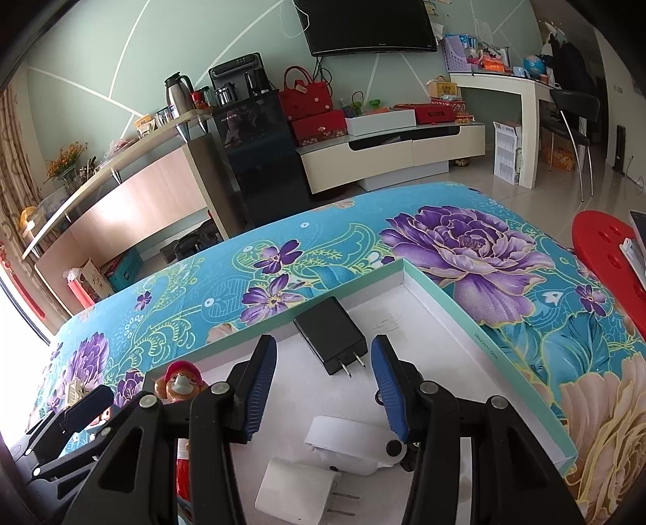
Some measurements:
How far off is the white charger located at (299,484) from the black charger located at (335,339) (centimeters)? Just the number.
10.8
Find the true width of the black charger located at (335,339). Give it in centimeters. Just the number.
3.8
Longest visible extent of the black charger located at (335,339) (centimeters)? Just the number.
5.6
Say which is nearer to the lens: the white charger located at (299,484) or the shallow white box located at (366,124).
white charger
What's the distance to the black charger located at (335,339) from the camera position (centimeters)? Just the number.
18.3
